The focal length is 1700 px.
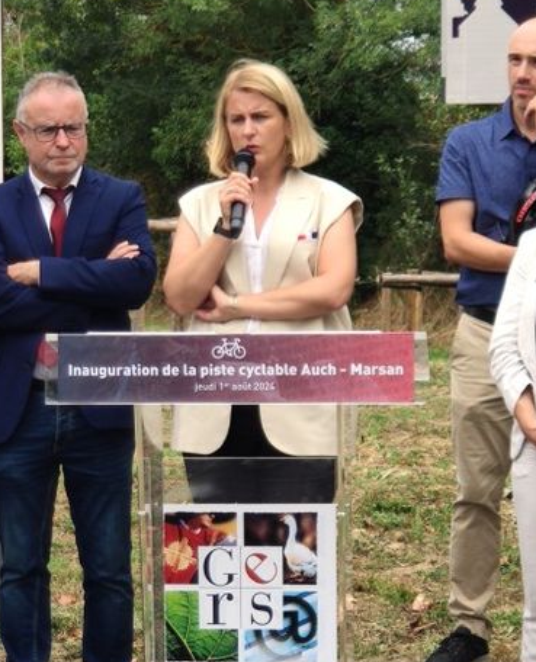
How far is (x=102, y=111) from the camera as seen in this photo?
38318 mm

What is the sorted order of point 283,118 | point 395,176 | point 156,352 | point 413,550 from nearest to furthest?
point 156,352 → point 283,118 → point 413,550 → point 395,176

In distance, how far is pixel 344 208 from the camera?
4.98 m

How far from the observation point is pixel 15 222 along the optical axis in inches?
209

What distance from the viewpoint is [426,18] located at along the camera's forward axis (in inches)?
1248

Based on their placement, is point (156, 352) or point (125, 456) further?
point (125, 456)

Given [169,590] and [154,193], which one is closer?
[169,590]

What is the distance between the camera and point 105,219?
5349mm

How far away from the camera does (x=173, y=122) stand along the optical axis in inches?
1425

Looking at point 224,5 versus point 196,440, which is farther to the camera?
point 224,5

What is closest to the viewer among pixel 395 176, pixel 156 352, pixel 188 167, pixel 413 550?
pixel 156 352

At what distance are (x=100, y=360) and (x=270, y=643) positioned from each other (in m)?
0.90

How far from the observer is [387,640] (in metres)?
6.33

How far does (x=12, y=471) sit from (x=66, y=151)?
3.32 ft

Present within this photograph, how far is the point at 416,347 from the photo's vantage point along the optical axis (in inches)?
164

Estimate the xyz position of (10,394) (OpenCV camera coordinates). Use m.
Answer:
(-0.80, 0.20, 5.26)

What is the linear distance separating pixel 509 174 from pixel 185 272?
49.3 inches

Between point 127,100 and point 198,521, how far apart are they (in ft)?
112

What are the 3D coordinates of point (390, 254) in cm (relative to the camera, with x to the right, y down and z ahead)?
(196, -123, 2733)

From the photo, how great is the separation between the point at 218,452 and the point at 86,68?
35.7 metres

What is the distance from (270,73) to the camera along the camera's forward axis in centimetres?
492

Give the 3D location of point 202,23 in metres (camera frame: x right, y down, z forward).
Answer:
(-1.40, -6.60, 36.46)

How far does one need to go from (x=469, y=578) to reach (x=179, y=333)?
6.34 ft
